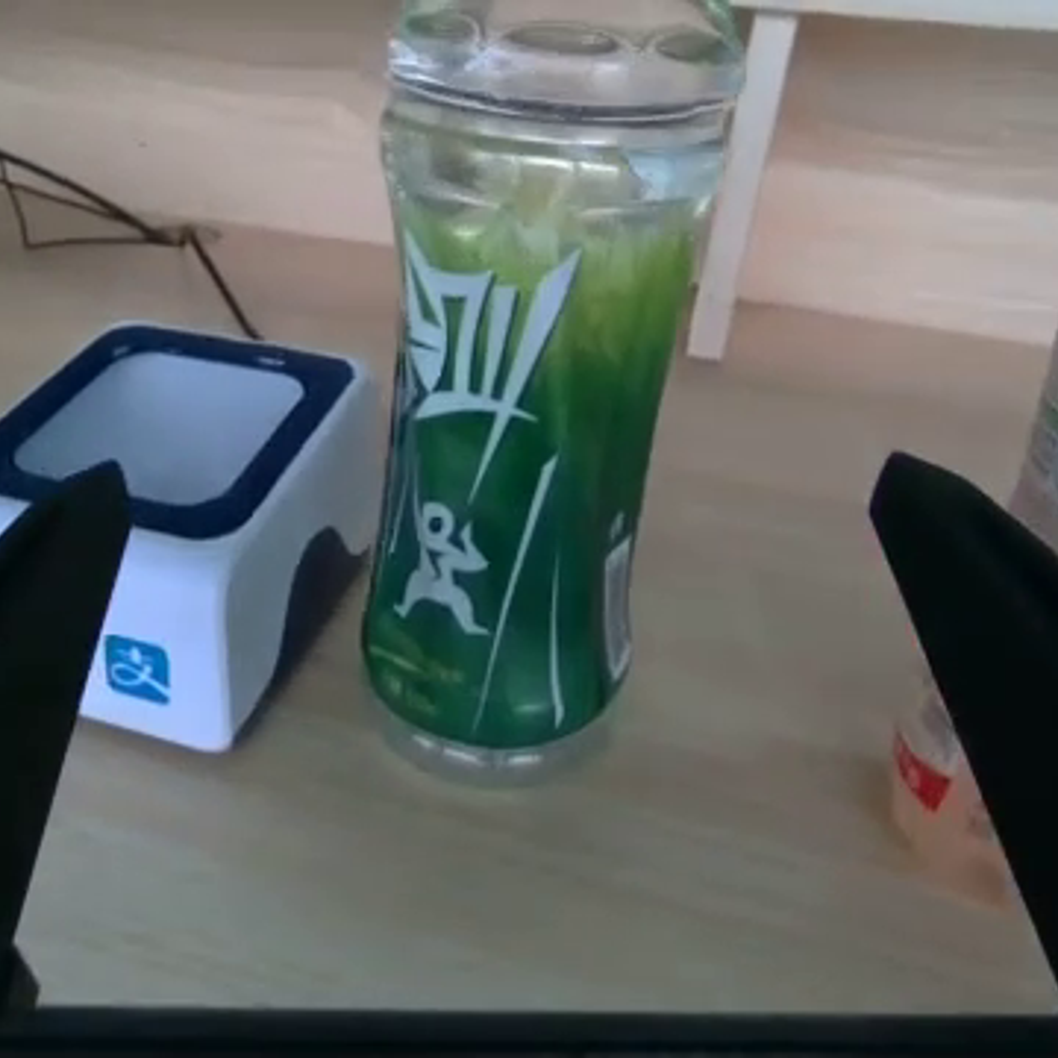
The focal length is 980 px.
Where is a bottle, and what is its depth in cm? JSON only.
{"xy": [553, 119], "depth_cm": 15.7}
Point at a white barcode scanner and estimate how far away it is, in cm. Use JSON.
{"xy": [227, 421], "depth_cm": 27.4}
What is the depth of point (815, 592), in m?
0.322
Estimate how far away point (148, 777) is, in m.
0.249
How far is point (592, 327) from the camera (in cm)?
17.6
